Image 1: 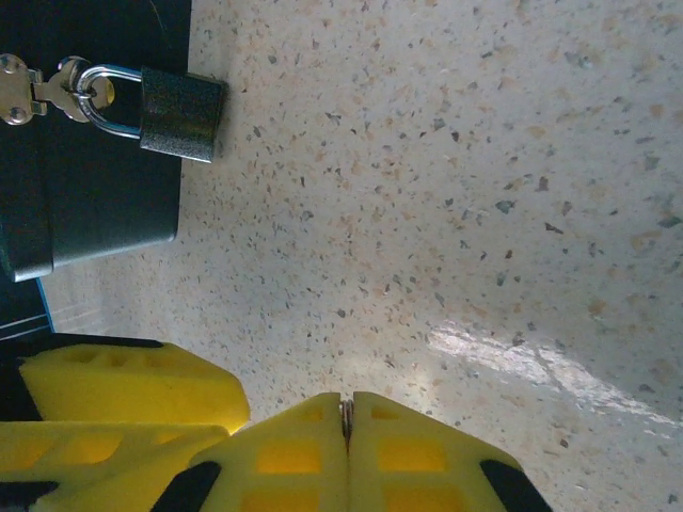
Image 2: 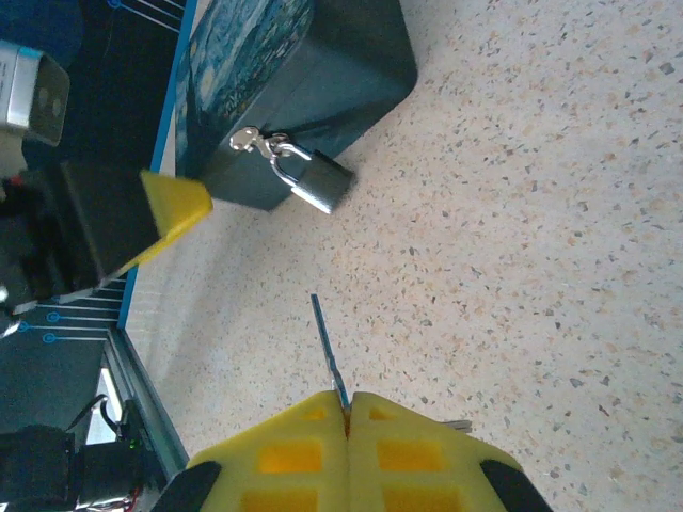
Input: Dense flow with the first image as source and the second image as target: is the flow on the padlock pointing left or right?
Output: right
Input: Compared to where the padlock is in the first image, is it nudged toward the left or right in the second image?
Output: right
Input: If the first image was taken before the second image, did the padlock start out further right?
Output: no
